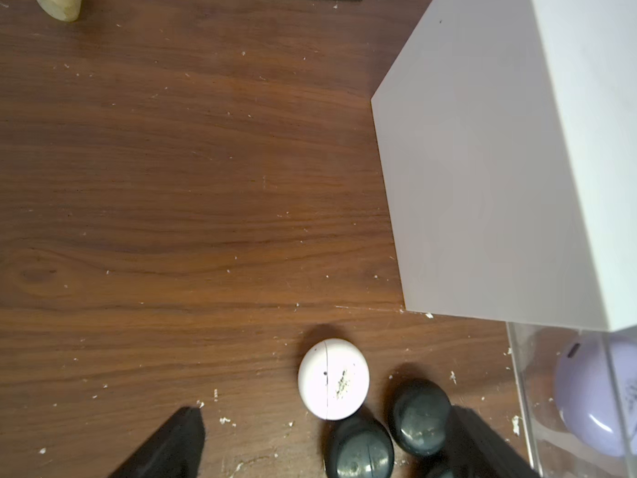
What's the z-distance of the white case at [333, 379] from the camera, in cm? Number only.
20.3
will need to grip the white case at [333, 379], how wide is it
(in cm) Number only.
4.9
